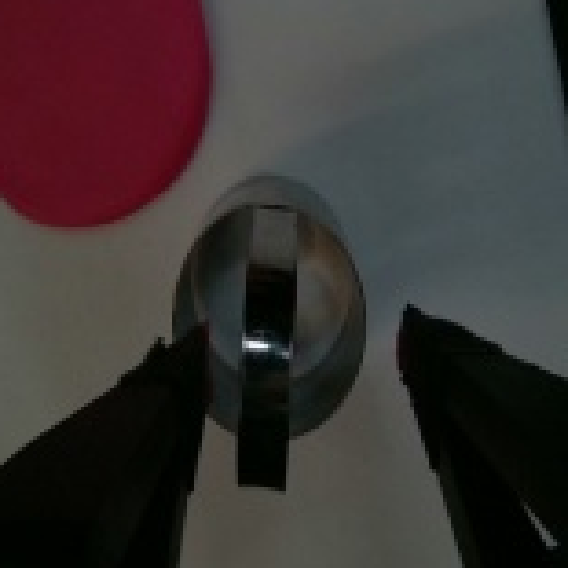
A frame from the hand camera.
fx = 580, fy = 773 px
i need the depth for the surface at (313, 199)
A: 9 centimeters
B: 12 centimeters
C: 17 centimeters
C
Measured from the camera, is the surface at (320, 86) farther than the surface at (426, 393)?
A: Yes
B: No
A
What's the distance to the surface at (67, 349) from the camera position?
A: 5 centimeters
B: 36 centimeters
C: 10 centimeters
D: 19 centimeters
D
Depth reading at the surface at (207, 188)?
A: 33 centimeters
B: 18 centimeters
B
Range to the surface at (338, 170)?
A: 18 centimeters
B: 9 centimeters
A
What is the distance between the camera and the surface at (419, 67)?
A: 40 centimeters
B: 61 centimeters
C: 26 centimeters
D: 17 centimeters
D
